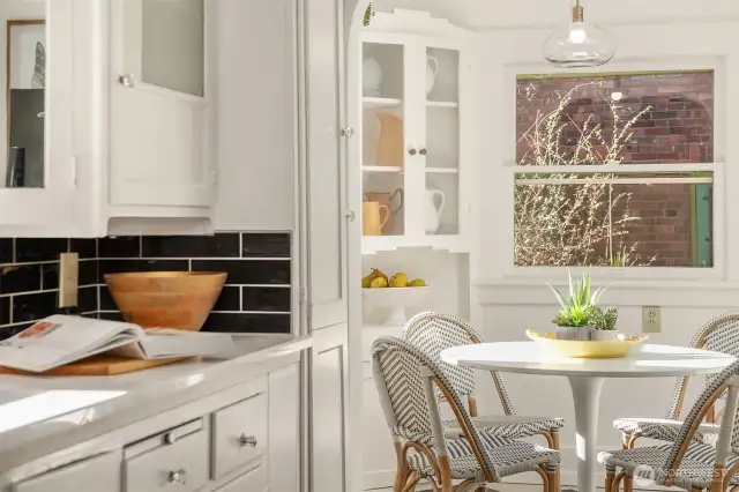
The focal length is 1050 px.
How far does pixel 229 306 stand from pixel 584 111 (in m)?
2.69

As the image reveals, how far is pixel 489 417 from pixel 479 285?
1.02 meters

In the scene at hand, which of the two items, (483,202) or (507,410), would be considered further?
(483,202)

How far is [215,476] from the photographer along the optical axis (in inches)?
93.9

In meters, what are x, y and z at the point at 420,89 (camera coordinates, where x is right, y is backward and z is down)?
(0.24, -4.95, -0.74)

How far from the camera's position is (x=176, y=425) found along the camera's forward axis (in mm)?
2186

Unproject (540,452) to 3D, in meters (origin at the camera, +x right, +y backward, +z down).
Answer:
(0.59, -3.62, 0.71)

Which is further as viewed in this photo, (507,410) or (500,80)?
(500,80)

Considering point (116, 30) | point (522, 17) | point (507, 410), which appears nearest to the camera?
point (116, 30)

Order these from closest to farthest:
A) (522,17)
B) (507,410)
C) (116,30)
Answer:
(116,30)
(507,410)
(522,17)

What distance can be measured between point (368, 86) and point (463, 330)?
4.17 ft

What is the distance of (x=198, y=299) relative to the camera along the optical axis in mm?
2955

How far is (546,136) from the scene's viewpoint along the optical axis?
205 inches

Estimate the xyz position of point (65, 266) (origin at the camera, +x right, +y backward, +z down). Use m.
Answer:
(-0.83, -2.89, 0.06)

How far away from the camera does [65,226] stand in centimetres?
235

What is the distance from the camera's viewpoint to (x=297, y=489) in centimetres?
306

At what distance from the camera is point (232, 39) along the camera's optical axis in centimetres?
307

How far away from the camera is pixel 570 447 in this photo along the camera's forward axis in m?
5.08

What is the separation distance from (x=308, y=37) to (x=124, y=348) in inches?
46.7

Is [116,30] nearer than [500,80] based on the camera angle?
Yes

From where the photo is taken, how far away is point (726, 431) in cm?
322

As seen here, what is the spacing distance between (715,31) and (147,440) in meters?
3.81

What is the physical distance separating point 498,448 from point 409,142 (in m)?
1.77
